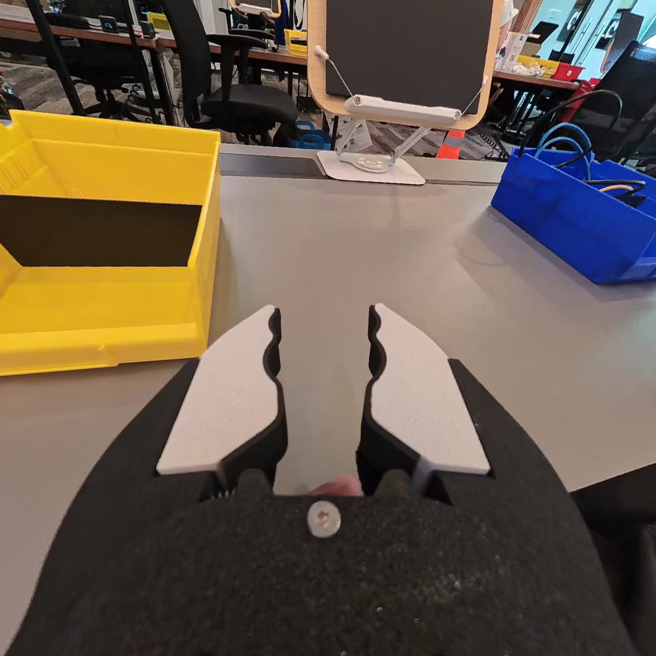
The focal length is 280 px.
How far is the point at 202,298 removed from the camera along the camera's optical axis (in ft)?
0.685

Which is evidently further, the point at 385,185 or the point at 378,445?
the point at 385,185

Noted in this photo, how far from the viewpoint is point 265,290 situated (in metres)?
0.316

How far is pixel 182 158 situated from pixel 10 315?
251mm

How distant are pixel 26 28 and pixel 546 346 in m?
2.626

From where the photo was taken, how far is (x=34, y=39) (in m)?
1.513

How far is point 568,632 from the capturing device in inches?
1.48

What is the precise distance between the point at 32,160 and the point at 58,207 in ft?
0.462

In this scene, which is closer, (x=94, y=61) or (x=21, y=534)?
(x=21, y=534)

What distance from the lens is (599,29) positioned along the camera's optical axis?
4539mm

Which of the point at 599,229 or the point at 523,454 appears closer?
the point at 523,454

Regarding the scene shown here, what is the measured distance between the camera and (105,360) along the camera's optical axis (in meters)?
0.203

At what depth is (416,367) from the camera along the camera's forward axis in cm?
8.8

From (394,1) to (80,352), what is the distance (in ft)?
2.099

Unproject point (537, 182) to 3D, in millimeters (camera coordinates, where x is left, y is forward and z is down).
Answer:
(-358, 469, -247)

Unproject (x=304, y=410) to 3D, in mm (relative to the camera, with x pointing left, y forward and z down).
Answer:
(19, 225, 68)

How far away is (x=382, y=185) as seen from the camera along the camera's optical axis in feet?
1.893

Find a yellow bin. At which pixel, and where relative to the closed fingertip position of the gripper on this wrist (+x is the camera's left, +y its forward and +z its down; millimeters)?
(106, 312), offset (209, 118, -5)
